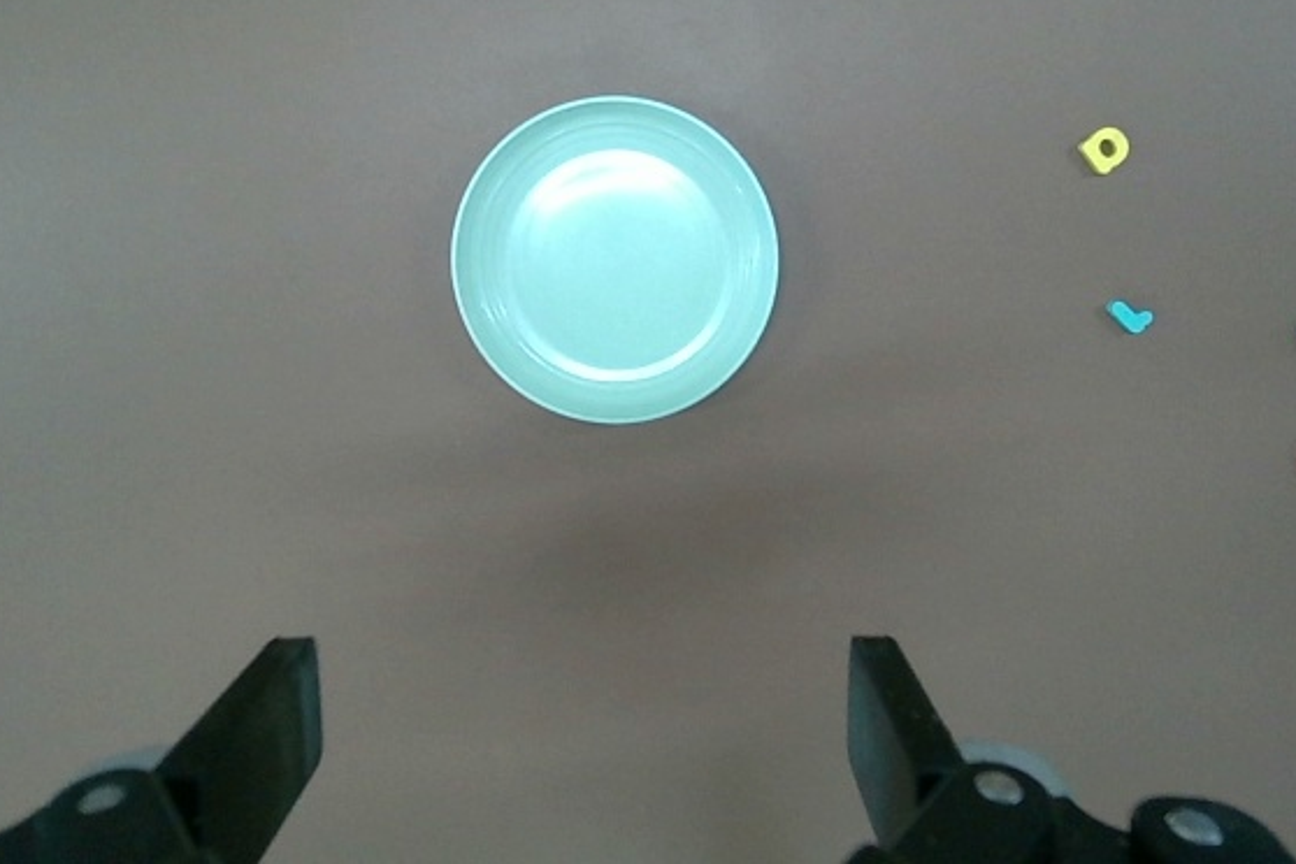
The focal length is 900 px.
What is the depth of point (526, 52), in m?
0.555
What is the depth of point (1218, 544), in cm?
58.6
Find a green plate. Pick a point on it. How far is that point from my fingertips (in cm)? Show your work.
Where the fingertips would meet: at (587, 657), depth: about 16.4 cm
Green plate: at (614, 247), depth: about 55.7 cm
Ahead = object depth - fingertip depth = 55.7 - 16.4 = 39.3 cm
Right of the fingertips: about -0.8 cm
Down from the fingertips: about -10.5 cm
Distance = sqrt(ahead^2 + right^2 + down^2) = sqrt(39.3^2 + (-0.8)^2 + (-10.5)^2) = 40.7 cm
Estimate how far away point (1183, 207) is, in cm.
56.3
